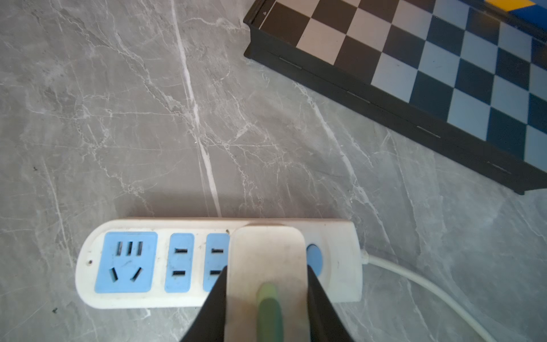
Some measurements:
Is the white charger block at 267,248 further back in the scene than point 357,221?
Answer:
no
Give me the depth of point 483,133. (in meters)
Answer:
approximately 0.164 meters
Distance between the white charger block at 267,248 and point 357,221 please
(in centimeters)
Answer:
approximately 12.8 centimeters
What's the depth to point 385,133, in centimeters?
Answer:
approximately 19.7 centimeters
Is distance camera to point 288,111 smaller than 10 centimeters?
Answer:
no
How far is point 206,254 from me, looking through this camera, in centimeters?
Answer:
approximately 13.0 centimeters
